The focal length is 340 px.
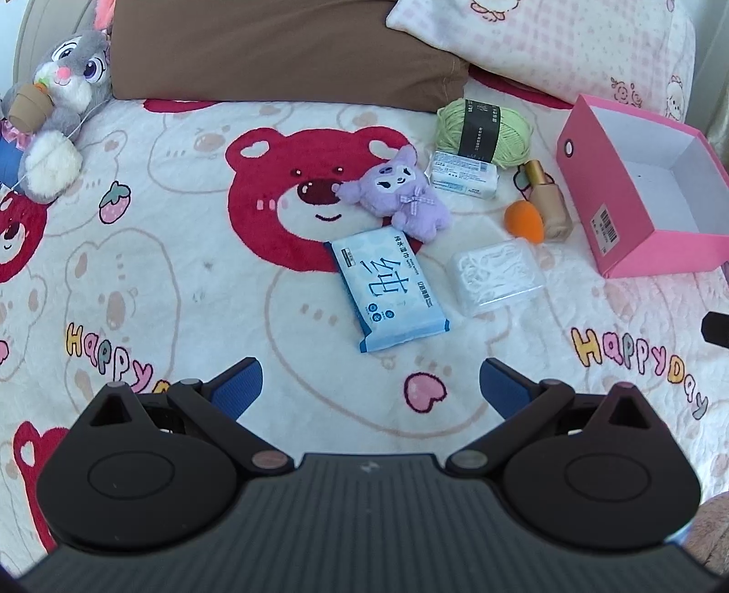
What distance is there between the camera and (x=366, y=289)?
305 millimetres

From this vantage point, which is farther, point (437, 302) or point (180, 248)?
point (180, 248)

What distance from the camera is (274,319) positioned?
1.018ft

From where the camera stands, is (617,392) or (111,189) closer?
(617,392)

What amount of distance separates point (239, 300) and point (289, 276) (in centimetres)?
5.5

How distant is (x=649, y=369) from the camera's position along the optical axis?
0.28 metres

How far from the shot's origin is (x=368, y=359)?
0.30 m

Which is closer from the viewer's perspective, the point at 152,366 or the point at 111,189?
the point at 152,366

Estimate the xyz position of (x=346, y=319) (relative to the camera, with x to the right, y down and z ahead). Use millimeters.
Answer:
(-20, 35, 313)

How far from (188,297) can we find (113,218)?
20.0cm

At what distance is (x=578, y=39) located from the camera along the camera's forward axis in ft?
1.18

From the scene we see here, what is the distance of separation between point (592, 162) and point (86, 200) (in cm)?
70.1

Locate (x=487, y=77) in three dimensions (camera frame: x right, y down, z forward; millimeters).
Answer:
(197, -334, 461)

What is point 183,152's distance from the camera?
16.16 inches

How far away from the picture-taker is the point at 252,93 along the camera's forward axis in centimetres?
43.3

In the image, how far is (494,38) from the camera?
0.35 metres

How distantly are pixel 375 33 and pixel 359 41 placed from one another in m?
0.03

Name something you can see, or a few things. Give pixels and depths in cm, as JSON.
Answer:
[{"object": "bed", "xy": [182, 283], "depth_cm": 32.8}]
